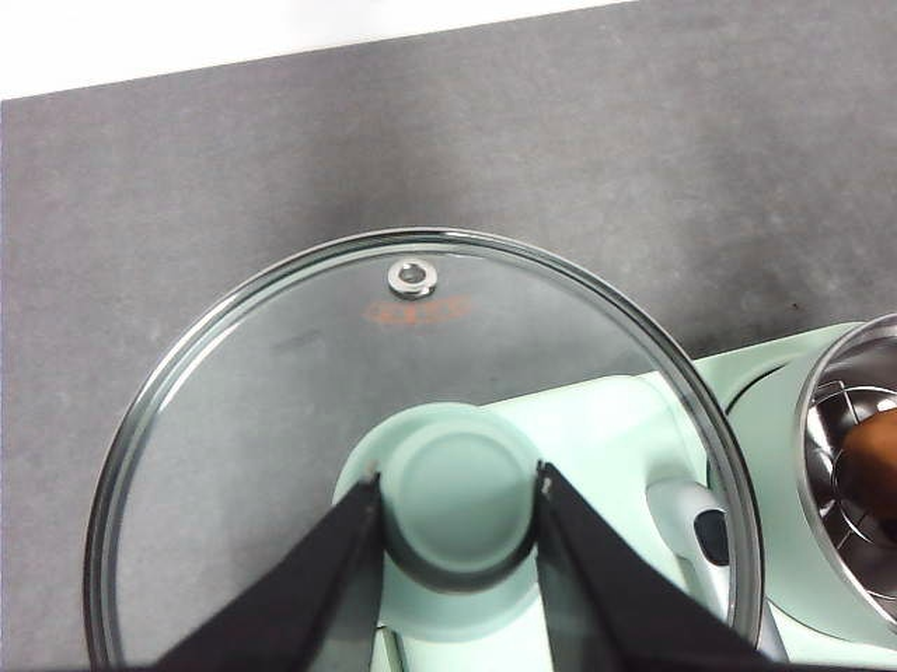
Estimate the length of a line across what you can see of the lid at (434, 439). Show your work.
Physical size: about 15.2 cm
Edge pixels: (110, 452), (728, 428)
Size in the image = sqrt((728 - 110)^2 + (452 - 428)^2) = 618 px
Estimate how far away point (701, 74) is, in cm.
52.0
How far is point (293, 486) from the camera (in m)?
0.380
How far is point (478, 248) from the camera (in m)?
0.175
